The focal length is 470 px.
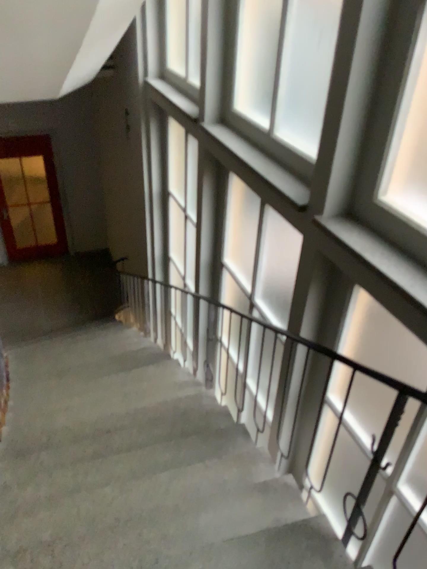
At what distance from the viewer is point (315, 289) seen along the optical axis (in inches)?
99.5

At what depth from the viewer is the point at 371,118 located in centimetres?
202

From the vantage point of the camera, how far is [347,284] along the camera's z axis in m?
2.43

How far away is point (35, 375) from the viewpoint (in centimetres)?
486

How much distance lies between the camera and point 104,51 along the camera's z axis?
400 cm

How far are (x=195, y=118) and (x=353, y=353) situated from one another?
2.37m

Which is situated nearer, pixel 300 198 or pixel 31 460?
pixel 300 198

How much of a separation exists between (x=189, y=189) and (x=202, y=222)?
573mm

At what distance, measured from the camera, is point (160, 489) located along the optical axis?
2469mm

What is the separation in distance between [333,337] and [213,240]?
5.65ft

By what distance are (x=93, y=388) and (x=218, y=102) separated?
2686mm

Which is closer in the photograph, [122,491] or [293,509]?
[293,509]

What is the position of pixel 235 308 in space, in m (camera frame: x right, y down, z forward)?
(0.19, 0.25, 3.84)

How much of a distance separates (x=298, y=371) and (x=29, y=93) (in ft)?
12.2

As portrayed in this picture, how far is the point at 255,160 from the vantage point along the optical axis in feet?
9.57

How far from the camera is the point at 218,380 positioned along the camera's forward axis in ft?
12.0

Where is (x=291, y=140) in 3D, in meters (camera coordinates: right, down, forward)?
(0.45, -0.80, 2.67)

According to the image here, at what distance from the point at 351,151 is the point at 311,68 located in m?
0.49

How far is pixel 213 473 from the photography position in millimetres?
2590

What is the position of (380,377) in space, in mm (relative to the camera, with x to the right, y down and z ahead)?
(625, 371, 1735)

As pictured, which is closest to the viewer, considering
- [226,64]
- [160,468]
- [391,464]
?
[391,464]

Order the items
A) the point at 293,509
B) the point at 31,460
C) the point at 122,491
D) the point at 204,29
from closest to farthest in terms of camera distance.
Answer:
the point at 293,509 → the point at 122,491 → the point at 31,460 → the point at 204,29

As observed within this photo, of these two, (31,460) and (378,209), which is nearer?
(378,209)
